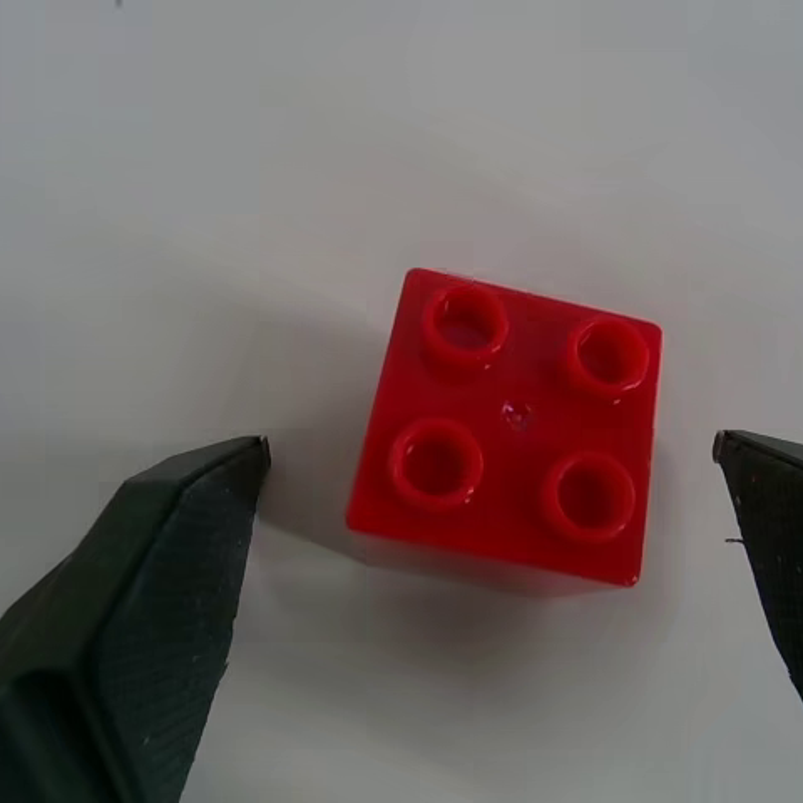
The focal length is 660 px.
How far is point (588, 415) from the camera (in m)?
0.089
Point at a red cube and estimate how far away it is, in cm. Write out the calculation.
Position in the image: (509, 444)
Endpoints: (375, 398), (649, 460)
Span in the image = √((649 − 375)² + (460 − 398)²) = 281 px
Physical span ≈ 3.7 cm
Depth = focal length × physical span ÷ span in the image = 660 × 3.7 ÷ 281 = 8.7 cm
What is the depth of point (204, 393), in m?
0.111
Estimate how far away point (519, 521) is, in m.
0.082
